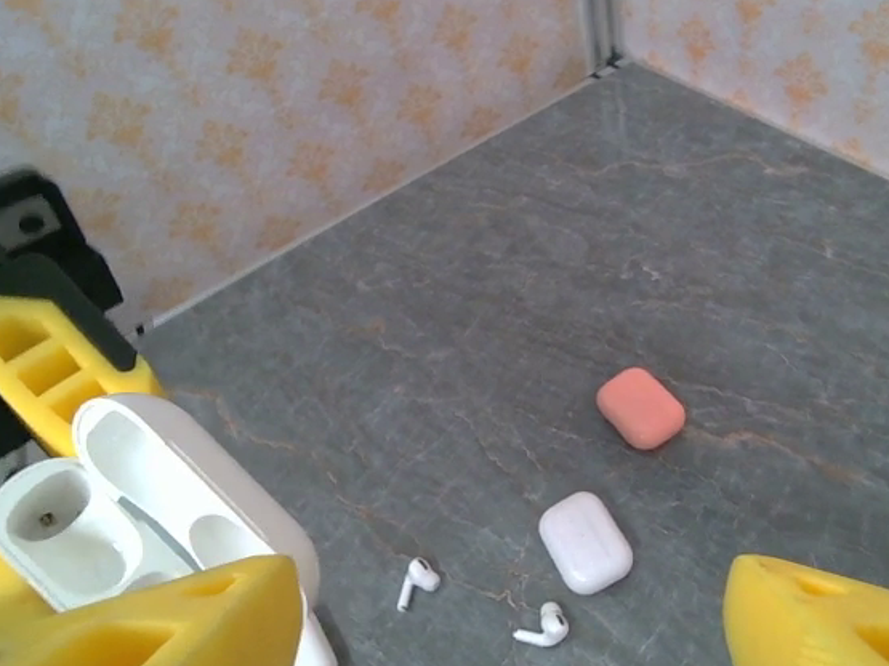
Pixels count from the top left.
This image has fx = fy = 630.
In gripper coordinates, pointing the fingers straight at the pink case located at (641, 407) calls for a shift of 88 mm right and 150 mm down.
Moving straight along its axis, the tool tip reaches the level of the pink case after 297 mm.
